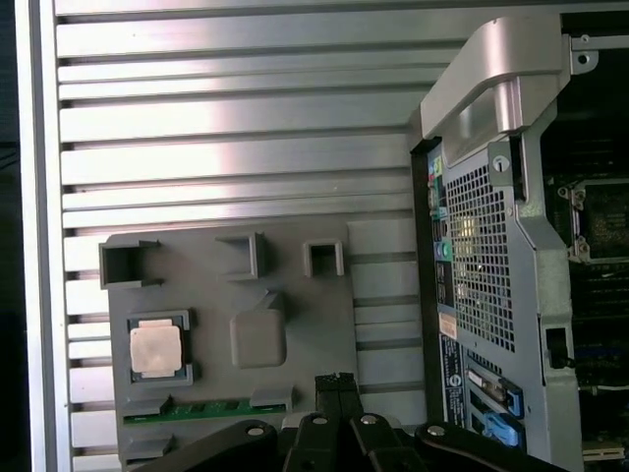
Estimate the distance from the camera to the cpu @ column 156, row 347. 33 centimeters.
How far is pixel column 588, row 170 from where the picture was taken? 34 centimeters.
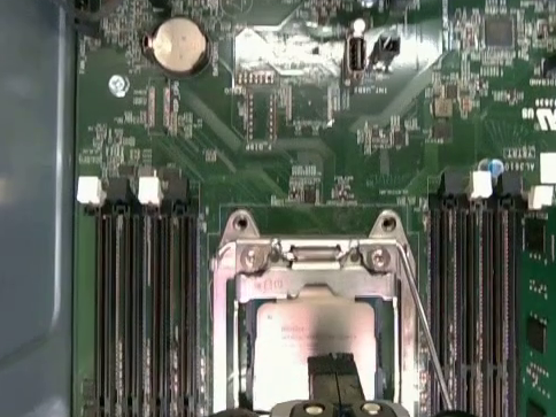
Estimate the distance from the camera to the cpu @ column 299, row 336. 17 centimeters.
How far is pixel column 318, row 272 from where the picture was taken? 17 centimeters.
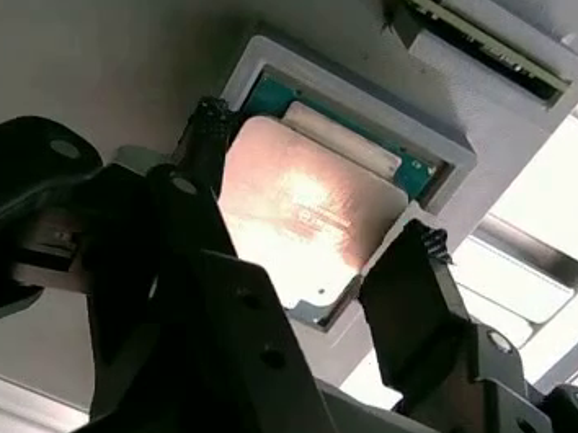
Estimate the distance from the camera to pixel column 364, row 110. 14 centimeters.
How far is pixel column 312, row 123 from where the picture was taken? 14 centimeters.
